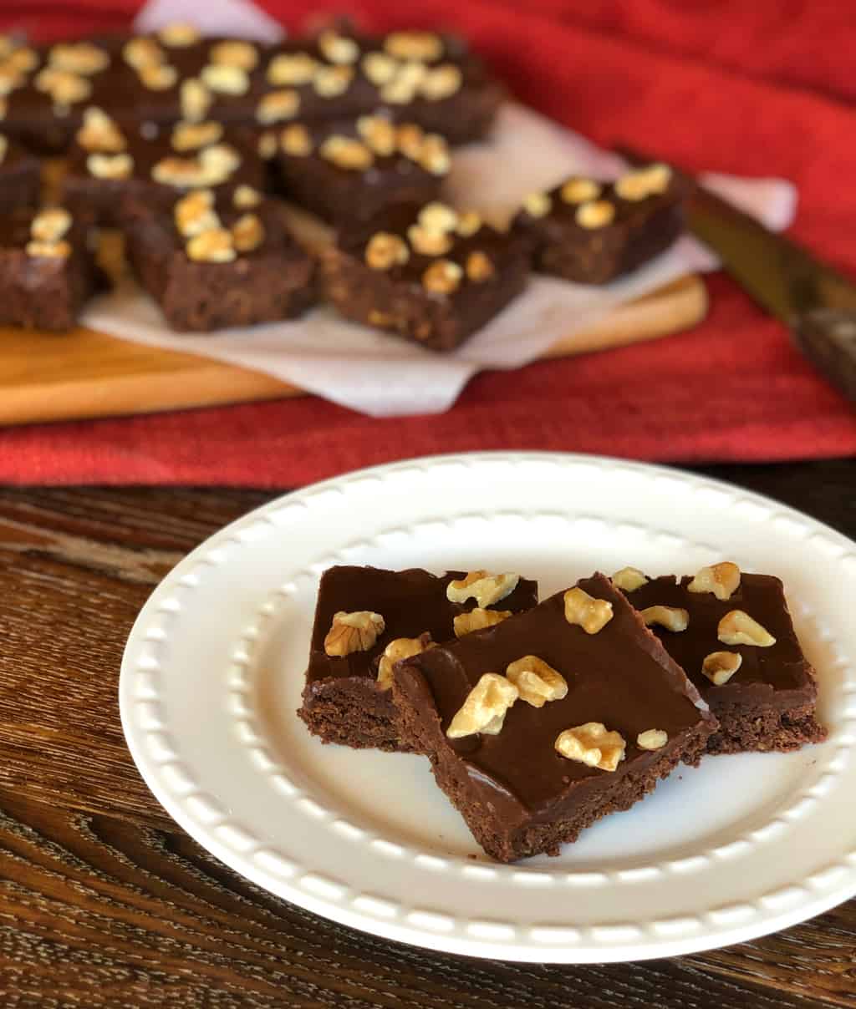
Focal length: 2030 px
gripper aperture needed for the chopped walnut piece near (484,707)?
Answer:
1.0 cm
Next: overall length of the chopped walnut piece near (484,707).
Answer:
1.7 cm
